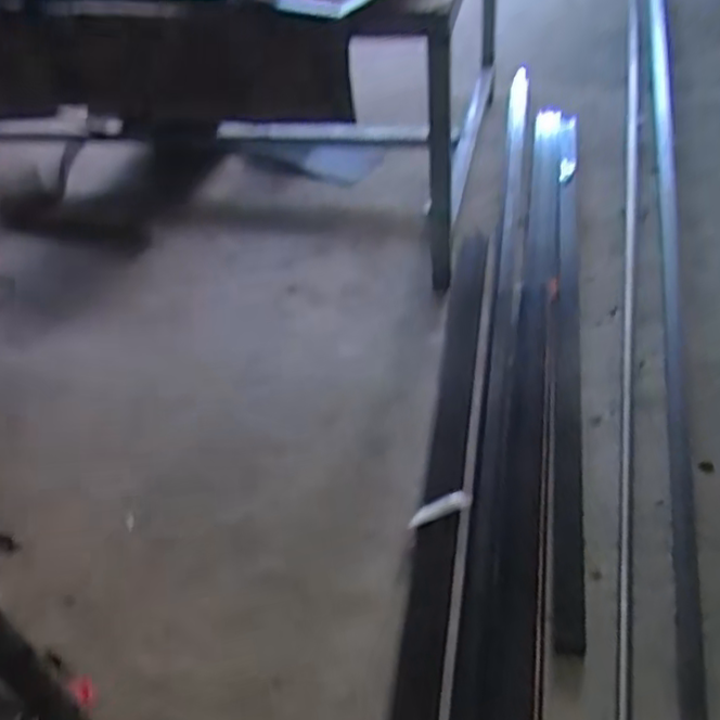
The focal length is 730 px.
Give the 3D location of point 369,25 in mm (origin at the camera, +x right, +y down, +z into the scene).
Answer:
(20, -710, 1558)

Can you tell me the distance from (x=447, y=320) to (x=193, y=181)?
1.13 metres

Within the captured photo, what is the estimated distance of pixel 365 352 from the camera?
1899 mm

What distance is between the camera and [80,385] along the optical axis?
1845mm

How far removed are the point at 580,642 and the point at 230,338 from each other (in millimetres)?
1193

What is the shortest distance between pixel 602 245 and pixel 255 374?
3.637 feet

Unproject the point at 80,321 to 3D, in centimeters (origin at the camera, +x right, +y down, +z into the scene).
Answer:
(-80.3, -11.1, 211.0)

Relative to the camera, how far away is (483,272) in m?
2.02

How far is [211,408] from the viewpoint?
1699 mm

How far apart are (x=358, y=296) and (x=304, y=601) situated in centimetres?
90.2

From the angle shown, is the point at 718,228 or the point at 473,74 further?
the point at 473,74

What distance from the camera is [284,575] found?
4.614ft

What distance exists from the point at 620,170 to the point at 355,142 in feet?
2.80

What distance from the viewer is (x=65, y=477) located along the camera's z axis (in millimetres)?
1658

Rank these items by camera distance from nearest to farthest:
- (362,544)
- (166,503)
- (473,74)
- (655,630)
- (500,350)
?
(655,630) < (362,544) < (166,503) < (500,350) < (473,74)

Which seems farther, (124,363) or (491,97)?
(491,97)

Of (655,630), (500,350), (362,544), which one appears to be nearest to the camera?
(655,630)

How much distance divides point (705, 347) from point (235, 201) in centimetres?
157.0

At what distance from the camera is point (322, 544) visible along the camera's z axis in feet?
4.79

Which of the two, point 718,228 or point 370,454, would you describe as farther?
point 718,228

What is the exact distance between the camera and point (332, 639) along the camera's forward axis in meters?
1.30

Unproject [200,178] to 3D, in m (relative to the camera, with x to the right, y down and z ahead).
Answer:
(-0.556, -0.631, 2.552)

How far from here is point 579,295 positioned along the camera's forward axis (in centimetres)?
194.6
